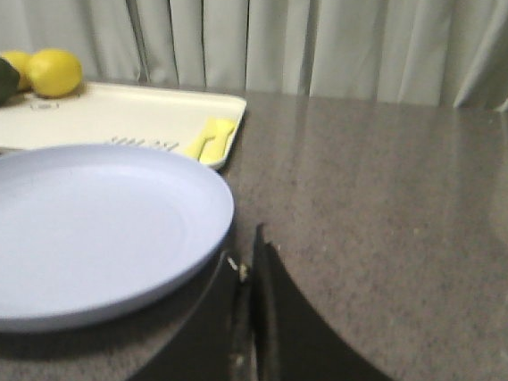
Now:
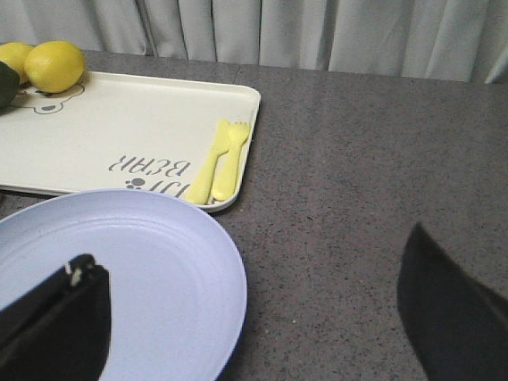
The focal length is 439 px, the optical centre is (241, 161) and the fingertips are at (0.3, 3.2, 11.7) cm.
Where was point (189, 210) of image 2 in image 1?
[180, 160]
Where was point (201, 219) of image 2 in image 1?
[191, 166]
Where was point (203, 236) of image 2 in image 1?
[192, 178]
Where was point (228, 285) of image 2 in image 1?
[216, 204]
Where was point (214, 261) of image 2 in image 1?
[204, 192]
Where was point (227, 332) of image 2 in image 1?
[214, 234]
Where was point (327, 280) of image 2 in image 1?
[310, 222]
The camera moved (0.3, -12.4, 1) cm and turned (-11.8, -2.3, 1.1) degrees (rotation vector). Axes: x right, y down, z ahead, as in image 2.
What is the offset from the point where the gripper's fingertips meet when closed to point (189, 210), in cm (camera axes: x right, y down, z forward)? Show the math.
Same point in image 1: (180, 160)
Lens distortion: small
Without the rotation = (180, 160) rotated by (11.8, 2.3, -1.1) degrees = (196, 70)
Parallax in y = 70 - 210 = -140 px
Pixels from centre = 70 - 161 = -91 px
Depth = (focal length * move down - pixels from centre * move ahead) / parallax = (439 * (-12.4) - (-91) * 1) / (-140) = (-5443.6 - (-91)) / (-140) = -5352.6 / (-140) = 38.2 cm
Right of the camera = (x - centre x) * depth / focal length = (189 - 241) * 38.2 / 439 = -4.5 cm
Down from the camera = (y - centre y) * depth / focal length = (210 - 161) * 38.2 / 439 = 4.3 cm
Offset = (right, down, depth) - fingertips = (-4.5, 4.3, 38.2) - (0.3, 3.2, 11.7) = (-4.8, 1.1, 26.5) cm
Between the fingers? no
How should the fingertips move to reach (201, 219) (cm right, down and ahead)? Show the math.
Same point in image 1: (191, 166)
Lens distortion: small
Without the rotation = (191, 166) rotated by (11.8, 2.3, -1.1) degrees = (207, 75)
Parallax in y = 75 - 219 = -144 px
Pixels from centre = 75 - 161 = -86 px
Depth = (focal length * move down - pixels from centre * move ahead) / parallax = (439 * (-12.4) - (-86) * 1) / (-144) = (-5443.6 - (-86)) / (-144) = -5357.6 / (-144) = 37.2 cm
Right of the camera = (x - centre x) * depth / focal length = (201 - 241) * 37.2 / 439 = -3.4 cm
Down from the camera = (y - centre y) * depth / focal length = (219 - 161) * 37.2 / 439 = 4.9 cm
Offset = (right, down, depth) - fingertips = (-3.4, 4.9, 37.2) - (0.3, 3.2, 11.7) = (-3.7, 1.7, 25.5) cm
Between the fingers? no
